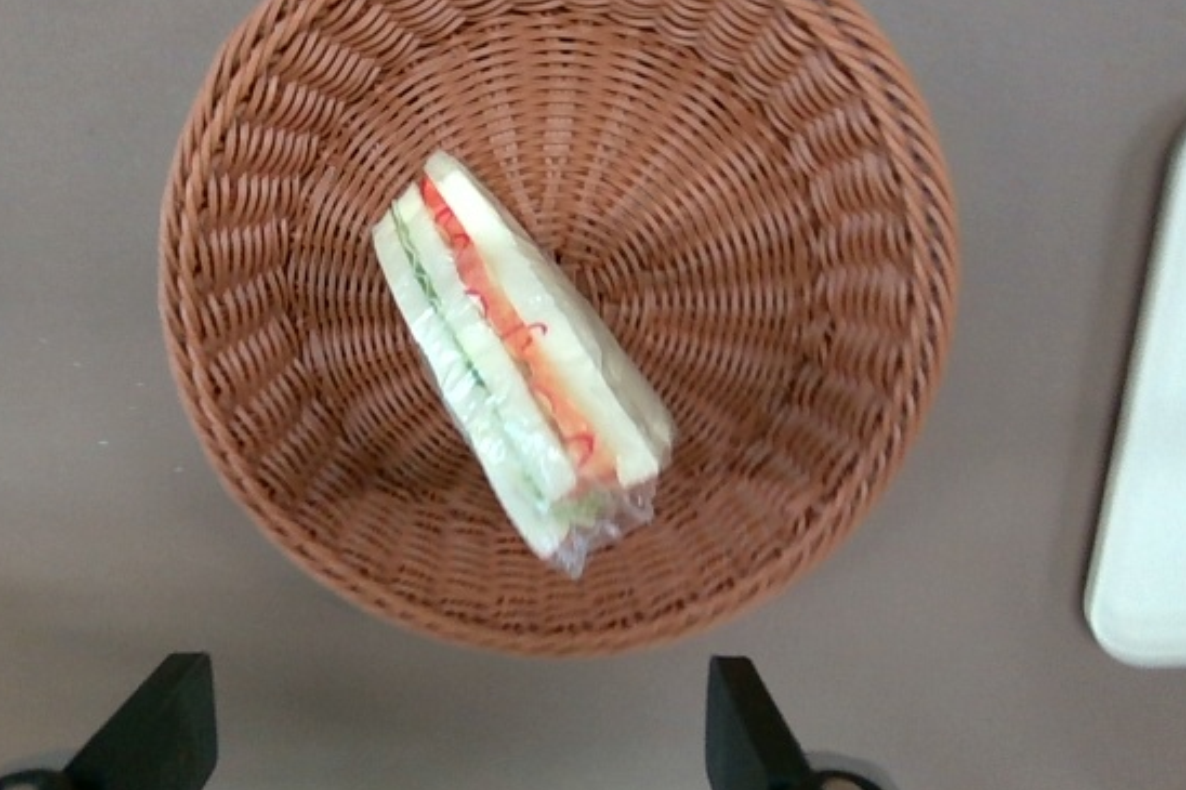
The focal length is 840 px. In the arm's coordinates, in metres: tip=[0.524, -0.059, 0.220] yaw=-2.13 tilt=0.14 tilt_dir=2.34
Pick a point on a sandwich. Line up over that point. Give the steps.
Sandwich: pixel (520, 388)
Going straight down, the gripper lands at: (500, 463)
Gap right in the picture ≈ 0.006 m
Gap up in the picture ≈ 0.021 m
Picture right, in the arm's axes = (cos(yaw), sin(yaw)) = (cos(-2.13), sin(-2.13)) = (-0.531, -0.848)
Picture up, in the arm's axes = (-sin(yaw), cos(yaw)) = (0.848, -0.531)
Move = gap right · picture right + gap up · picture up = 0.006 · (-0.531, -0.848) + 0.021 · (0.848, -0.531) = (0.015, -0.016) m
Goal = tip + move = (0.524, -0.059) + (0.015, -0.016) = (0.539, -0.075) m
Distance to move = √(0.015² + (-0.016)²) = 0.022 m
Lined up before the move (within 0.02 m)? 0.022 ≥ 0.02, so no
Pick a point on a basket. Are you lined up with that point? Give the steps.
Basket: pixel (782, 193)
Going straight down, the gripper lands at: (500, 463)
Gap right in the picture ≈ 0.106 m
Gap up in the picture ≈ 0.075 m
Picture right, in the arm's axes = (cos(yaw), sin(yaw)) = (cos(-2.13), sin(-2.13)) = (-0.531, -0.848)
Picture up, in the arm's axes = (-sin(yaw), cos(yaw)) = (0.848, -0.531)
Move = gap right · picture right + gap up · picture up = 0.106 · (-0.531, -0.848) + 0.075 · (0.848, -0.531) = (0.007, -0.130) m
Goal = tip + move = (0.524, -0.059) + (0.007, -0.130) = (0.531, -0.189) m
Distance to move = √(0.007² + (-0.130)²) = 0.130 m
Lined up (within 0.02 m)? 0.130 ≥ 0.02, so no
